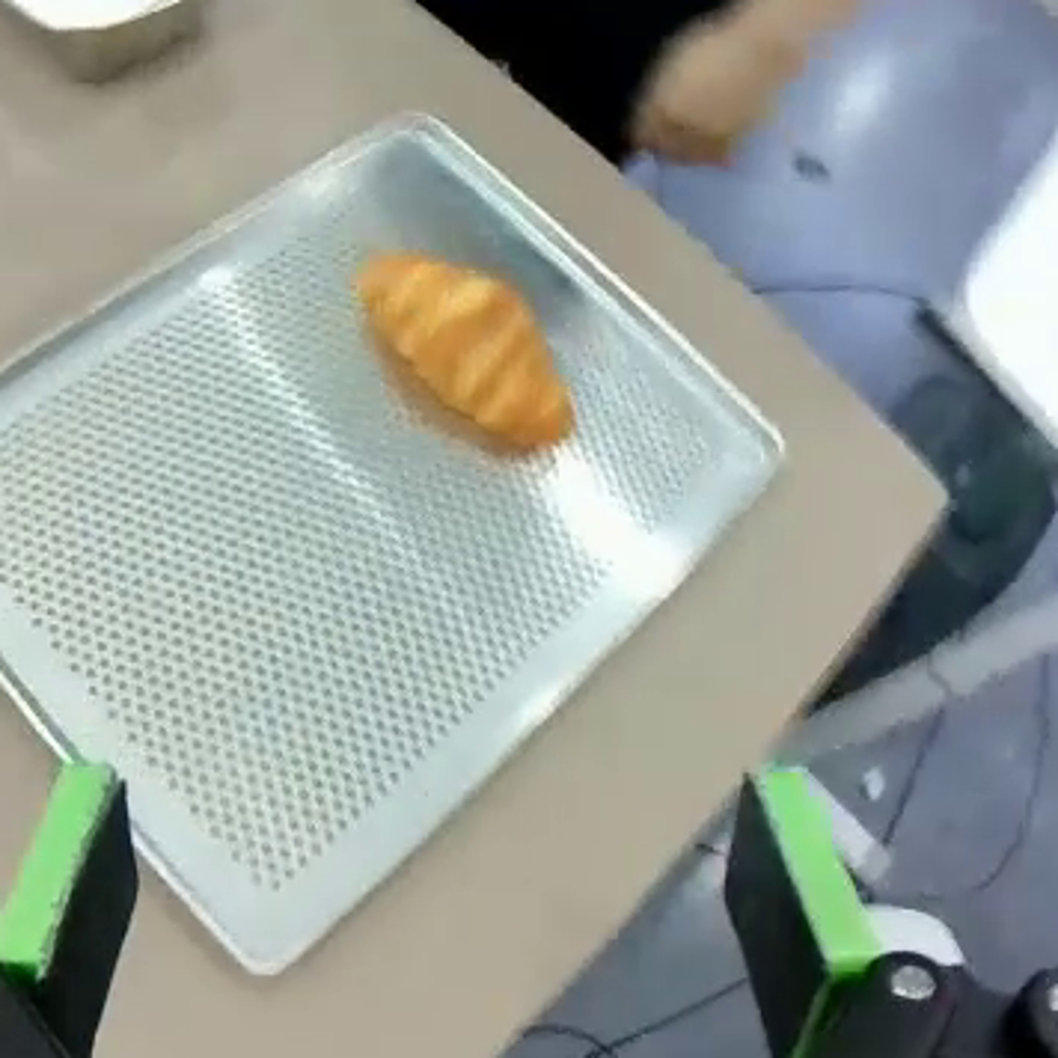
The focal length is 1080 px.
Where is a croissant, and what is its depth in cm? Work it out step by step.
Pixel: (471, 346)
Endpoints: (378, 256), (562, 441)
Size in the image = sqrt((562 - 378)^2 + (441 - 256)^2) = 261 px
Actual size: about 13.9 cm
Distance = focal length * actual size / size in the image = 1080 * 13.9 / 261 = 57.5 cm
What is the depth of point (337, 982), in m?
0.436
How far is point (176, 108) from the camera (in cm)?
62.6
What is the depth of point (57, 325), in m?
0.545
